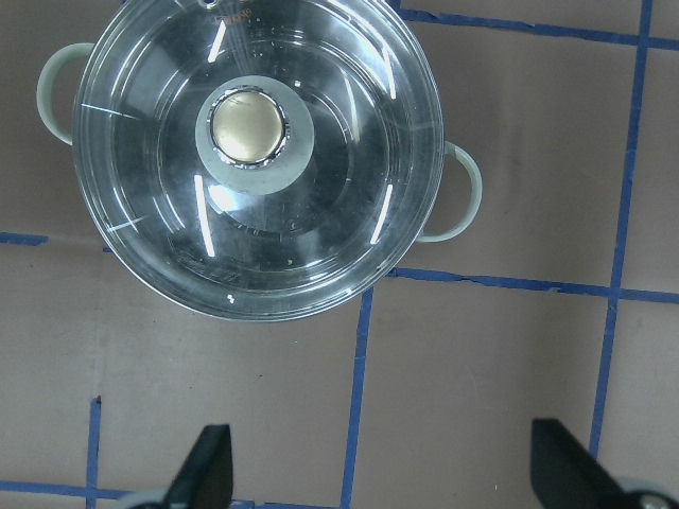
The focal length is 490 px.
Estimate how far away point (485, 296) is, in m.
0.47
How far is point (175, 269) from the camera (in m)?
0.34
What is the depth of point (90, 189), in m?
0.32
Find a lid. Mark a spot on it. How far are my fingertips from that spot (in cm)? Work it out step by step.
Where the fingertips would meet: pixel (378, 432), depth ≈ 16.0 cm
Lid: pixel (319, 212), depth ≈ 41.1 cm
Forward = object depth - fingertip depth = 41.1 - 16.0 = 25.1 cm
Right of the fingertips ≈ -3.0 cm
Down from the fingertips ≈ -9.3 cm
Straight-line distance = sqrt(forward^2 + right^2 + down^2) = sqrt(25.1^2 + (-3.0)^2 + (-9.3)^2) = 26.9 cm
